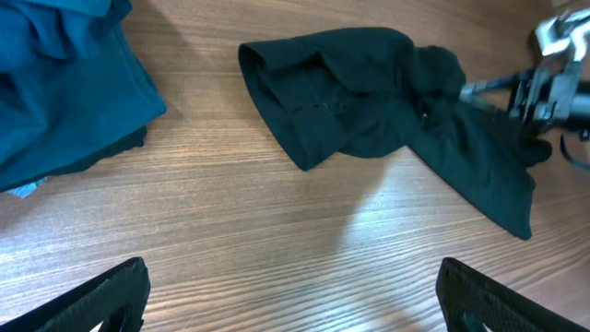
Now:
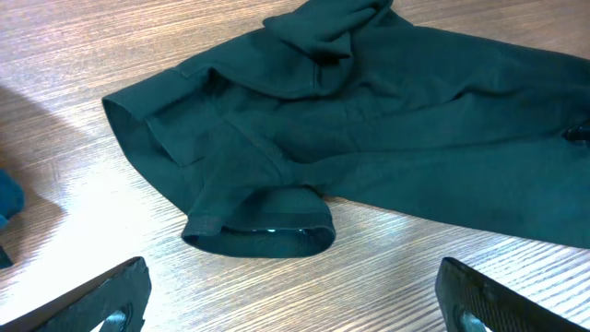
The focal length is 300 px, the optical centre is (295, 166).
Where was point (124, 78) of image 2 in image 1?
[242, 31]
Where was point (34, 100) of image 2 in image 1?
[172, 22]
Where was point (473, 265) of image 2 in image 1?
[428, 233]
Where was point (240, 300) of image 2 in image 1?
[295, 217]
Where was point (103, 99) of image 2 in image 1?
[244, 45]
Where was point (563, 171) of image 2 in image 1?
[485, 191]
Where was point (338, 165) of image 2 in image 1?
[371, 146]
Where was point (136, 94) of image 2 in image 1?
[269, 51]
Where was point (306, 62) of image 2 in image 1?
[371, 70]
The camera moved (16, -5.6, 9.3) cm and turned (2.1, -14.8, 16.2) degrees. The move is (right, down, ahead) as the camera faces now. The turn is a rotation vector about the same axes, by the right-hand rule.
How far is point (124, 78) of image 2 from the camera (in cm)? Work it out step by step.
Match in image 1: (242, 31)
Lens distortion: small
With the camera's turn undone = (242, 31) rotated by (-2.1, 14.8, -16.2) degrees = (287, 56)
Disparity in x = 287 - 124 = 163 px
Pixels from centre = 287 - 295 = -8 px
Depth = (focal length * move right - pixels from centre * move ahead) / disparity = (300 * 16 - (-8) * 9.3) / 163 = (4800 - (-74.4)) / 163 = 4874.4 / 163 = 29.9 cm
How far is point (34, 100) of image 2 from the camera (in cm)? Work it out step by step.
Match in image 1: (172, 22)
Lens distortion: small
With the camera's turn undone = (172, 22) rotated by (-2.1, 14.8, -16.2) degrees = (226, 72)
Disparity in x = 226 - 34 = 192 px
Pixels from centre = 226 - 295 = -69 px
Depth = (focal length * move right - pixels from centre * move ahead) / disparity = (300 * 16 - (-69) * 9.3) / 192 = (4800 - (-641.7)) / 192 = 5441.7 / 192 = 28.3 cm
